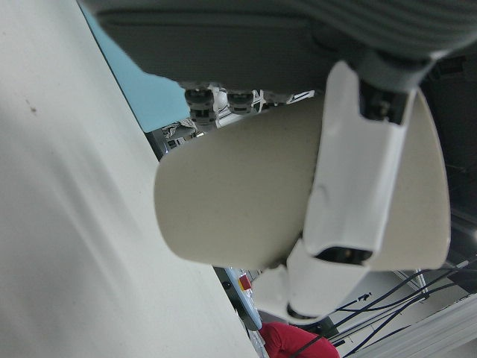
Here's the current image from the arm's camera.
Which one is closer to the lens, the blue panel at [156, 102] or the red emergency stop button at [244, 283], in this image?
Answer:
the blue panel
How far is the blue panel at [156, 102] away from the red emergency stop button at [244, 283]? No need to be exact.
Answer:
15 inches
